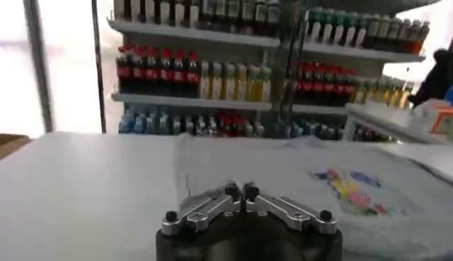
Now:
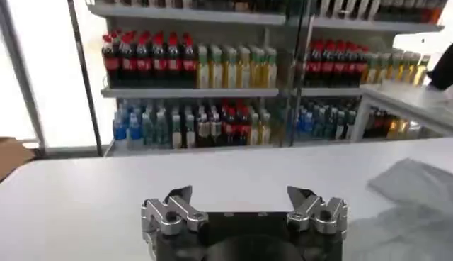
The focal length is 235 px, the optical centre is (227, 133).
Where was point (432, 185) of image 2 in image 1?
[375, 172]
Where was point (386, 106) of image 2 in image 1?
[370, 124]
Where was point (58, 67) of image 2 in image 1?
[75, 75]
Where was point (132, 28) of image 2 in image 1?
[145, 43]
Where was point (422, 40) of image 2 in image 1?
[407, 69]
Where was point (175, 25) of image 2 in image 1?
[183, 43]
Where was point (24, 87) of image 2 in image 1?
[42, 90]
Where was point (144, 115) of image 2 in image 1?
[148, 119]
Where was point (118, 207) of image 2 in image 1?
[119, 164]
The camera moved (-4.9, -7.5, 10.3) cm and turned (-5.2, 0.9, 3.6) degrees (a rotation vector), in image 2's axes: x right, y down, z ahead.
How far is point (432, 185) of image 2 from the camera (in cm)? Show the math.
Match in image 1: (375, 172)
Lens distortion: small
Without the rotation = (375, 172) rotated by (5.2, -0.9, -3.6) degrees = (370, 141)
Shift in x = 370 - 432 = -62 px
Pixels from centre = 370 - 227 = 143 px
Depth = (focal length * move right - pixels from centre * move ahead) / shift = (235 * (-4.9) - 143 * 10.3) / (-62) = (-1151.5 - 1472.9) / (-62) = -2624.4 / (-62) = 42.3 cm
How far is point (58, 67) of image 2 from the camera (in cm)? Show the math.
Match in image 1: (75, 75)
Lens distortion: small
Without the rotation = (75, 75) rotated by (5.2, -0.9, -3.6) degrees = (62, 61)
Shift in y = 61 - 67 = -6 px, too small to triangulate
Depth by eye ~ 161.8 cm
